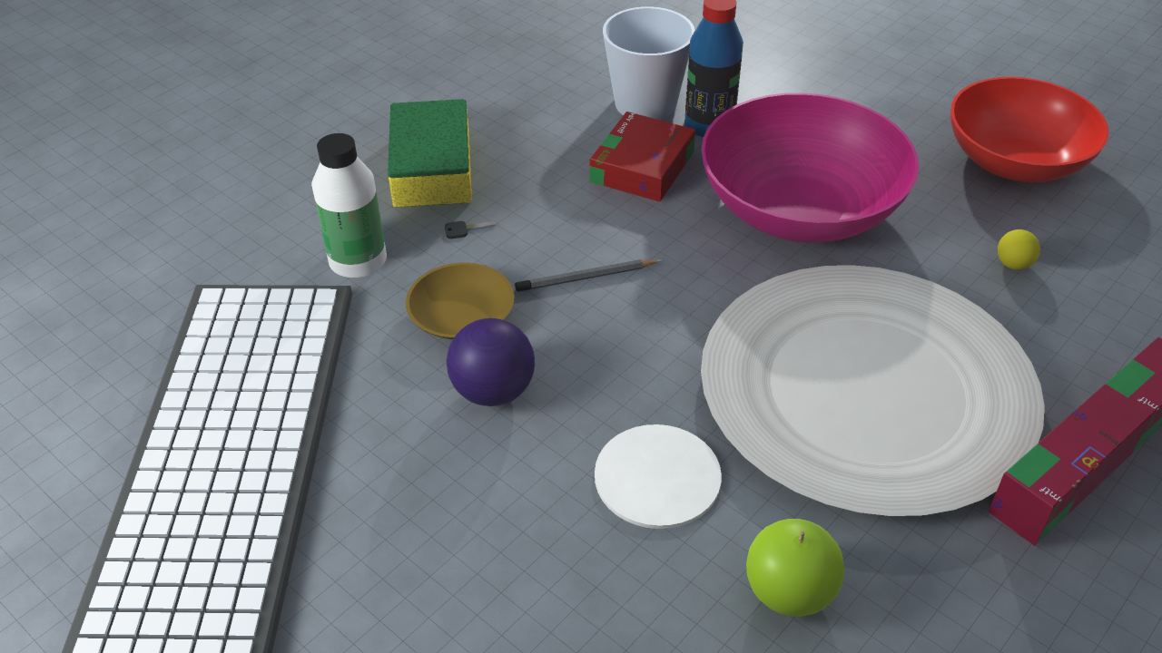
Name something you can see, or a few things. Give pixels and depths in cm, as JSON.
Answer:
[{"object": "bowl", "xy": [457, 297], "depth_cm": 97.0}, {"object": "ball", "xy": [1019, 249], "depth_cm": 97.2}]

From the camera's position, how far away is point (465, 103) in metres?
1.107

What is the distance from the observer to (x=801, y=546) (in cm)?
73.0

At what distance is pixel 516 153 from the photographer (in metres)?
1.117

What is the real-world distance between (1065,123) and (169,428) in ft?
2.798

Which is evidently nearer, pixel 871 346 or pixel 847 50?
pixel 871 346

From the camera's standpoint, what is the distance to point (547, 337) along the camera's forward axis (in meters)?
0.942

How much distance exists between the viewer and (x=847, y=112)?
42.27 inches

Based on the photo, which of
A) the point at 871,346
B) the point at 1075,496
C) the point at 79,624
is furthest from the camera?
the point at 871,346

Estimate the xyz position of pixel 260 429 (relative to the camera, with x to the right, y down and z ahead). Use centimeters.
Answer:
(-23.7, 7.6, 85.7)

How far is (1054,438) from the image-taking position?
806 millimetres

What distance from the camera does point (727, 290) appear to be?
0.980m

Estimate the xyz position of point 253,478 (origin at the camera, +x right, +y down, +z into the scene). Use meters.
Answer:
(-0.232, 0.108, 0.822)

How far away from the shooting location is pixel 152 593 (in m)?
0.756

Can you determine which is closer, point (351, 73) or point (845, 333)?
point (845, 333)

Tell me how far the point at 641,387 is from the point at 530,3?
1.955 ft

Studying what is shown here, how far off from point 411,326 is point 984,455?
455 mm

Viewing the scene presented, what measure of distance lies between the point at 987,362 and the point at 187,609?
2.007ft
